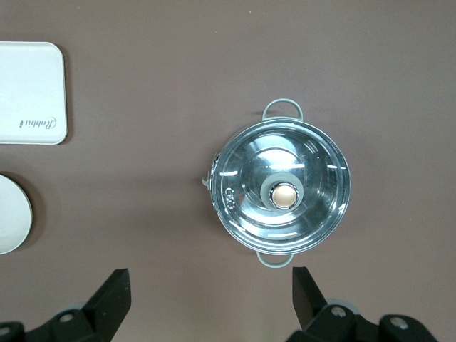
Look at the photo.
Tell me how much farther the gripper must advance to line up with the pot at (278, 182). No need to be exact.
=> 28 centimeters
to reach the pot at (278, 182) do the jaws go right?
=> Yes
